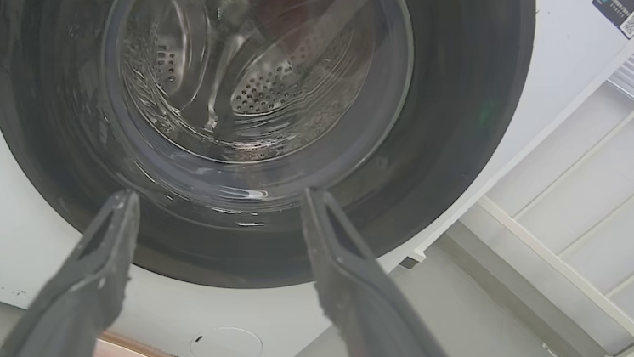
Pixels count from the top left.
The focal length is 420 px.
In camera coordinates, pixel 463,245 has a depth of 186 centimetres.
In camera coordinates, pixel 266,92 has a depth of 48 centimetres.
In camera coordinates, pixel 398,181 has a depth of 47 centimetres.
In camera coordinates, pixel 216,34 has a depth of 42 centimetres.
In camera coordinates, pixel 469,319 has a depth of 150 centimetres.
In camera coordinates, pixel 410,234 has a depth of 50 centimetres.
